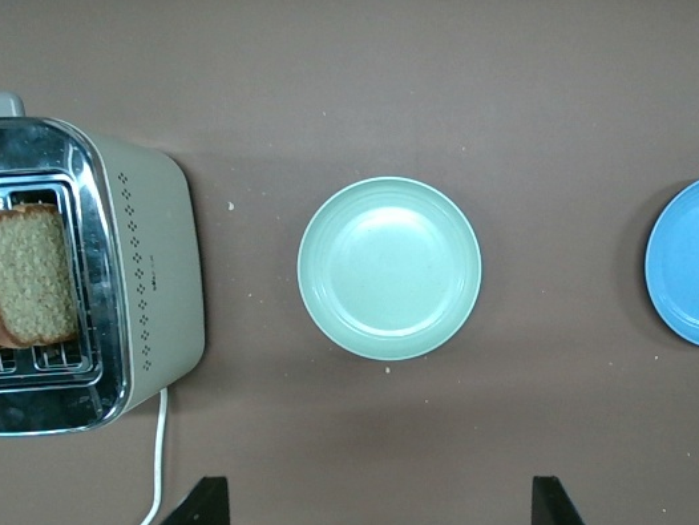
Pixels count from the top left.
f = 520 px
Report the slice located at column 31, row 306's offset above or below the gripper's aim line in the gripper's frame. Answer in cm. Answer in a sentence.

The gripper's vertical error to the slice located at column 31, row 306, expressed in its own frame, is 3.3 cm up.

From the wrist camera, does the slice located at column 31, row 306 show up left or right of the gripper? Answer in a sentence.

Relative to the gripper, the slice located at column 31, row 306 is on the left.

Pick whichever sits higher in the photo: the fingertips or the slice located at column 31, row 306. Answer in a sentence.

The slice located at column 31, row 306 is higher in the photo.

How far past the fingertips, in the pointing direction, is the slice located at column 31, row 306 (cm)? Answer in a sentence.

In the pointing direction, the distance still to close between the jaws and the slice located at column 31, row 306 is 21.6 cm.

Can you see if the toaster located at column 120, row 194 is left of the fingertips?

Yep.

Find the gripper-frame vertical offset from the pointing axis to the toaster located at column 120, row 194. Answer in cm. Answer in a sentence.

The up/down move of the end effector in its own frame that lines it up with the toaster located at column 120, row 194 is 11.9 cm up.

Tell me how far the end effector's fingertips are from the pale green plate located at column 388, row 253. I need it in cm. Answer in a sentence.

The pale green plate located at column 388, row 253 lies roughly 41.8 cm from the fingertips.

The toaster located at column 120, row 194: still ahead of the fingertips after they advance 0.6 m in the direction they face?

Nope.

